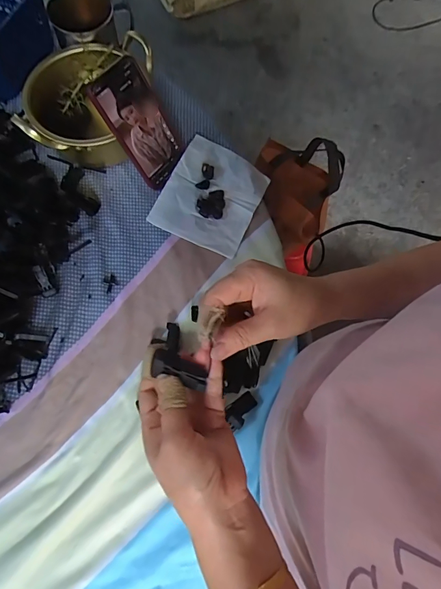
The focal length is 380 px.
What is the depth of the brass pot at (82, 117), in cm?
54.8
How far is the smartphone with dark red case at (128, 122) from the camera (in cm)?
51.2
